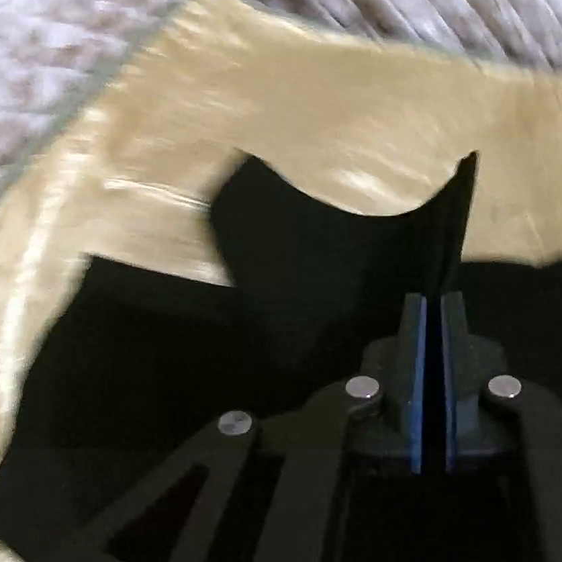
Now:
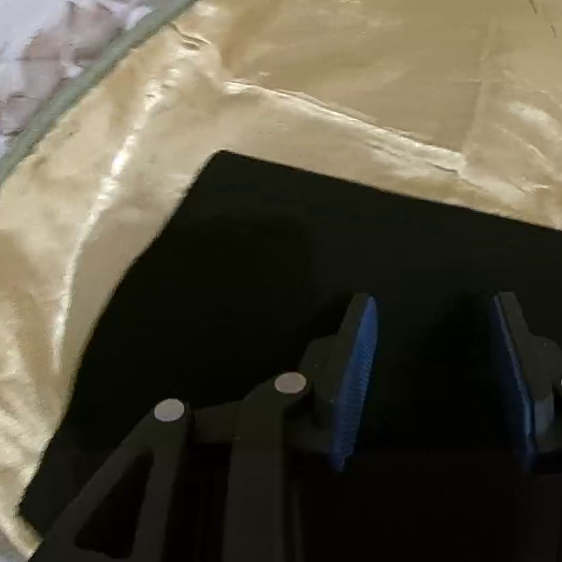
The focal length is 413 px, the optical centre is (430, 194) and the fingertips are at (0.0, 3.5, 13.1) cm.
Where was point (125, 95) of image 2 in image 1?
[33, 195]
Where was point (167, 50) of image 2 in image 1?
[63, 155]
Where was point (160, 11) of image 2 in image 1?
[58, 118]
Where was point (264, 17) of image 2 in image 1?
[142, 113]
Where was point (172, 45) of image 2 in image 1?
[67, 150]
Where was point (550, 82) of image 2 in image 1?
[392, 144]
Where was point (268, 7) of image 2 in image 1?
[146, 104]
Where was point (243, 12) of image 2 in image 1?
[124, 111]
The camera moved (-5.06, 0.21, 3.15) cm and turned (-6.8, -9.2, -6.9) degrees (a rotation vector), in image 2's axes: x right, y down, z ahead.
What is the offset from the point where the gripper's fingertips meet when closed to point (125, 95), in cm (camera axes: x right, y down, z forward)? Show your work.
In image 1: (33, 195)
Lens distortion: too large to triangulate
Depth ≈ 15.3 cm
Right of the camera ≈ -14.5 cm
Down from the camera ≈ -4.7 cm
From the fingertips = (right, down, depth) - fingertips = (-14.5, -4.7, 15.3) - (0.0, 3.5, 13.1) = (-14.5, -8.2, 2.2) cm
Between the fingers? no
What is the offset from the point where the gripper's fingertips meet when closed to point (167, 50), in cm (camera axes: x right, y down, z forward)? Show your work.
In image 1: (63, 155)
Lens distortion: too large to triangulate
Depth ≈ 17.0 cm
Right of the camera ≈ -13.4 cm
Down from the camera ≈ -7.3 cm
From the fingertips = (right, down, depth) - fingertips = (-13.4, -7.3, 17.0) - (0.0, 3.5, 13.1) = (-13.4, -10.8, 3.9) cm
Between the fingers? no
